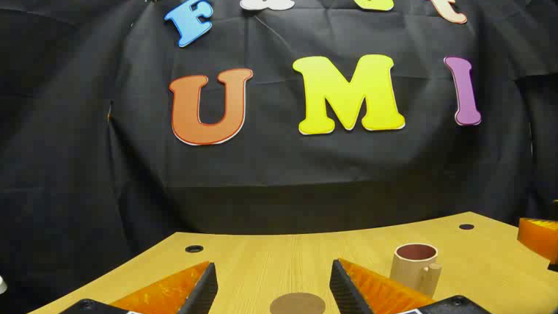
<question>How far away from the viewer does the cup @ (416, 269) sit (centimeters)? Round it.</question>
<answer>Approximately 26 centimeters</answer>
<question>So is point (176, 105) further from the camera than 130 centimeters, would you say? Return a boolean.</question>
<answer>False</answer>
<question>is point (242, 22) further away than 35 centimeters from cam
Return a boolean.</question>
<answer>True</answer>
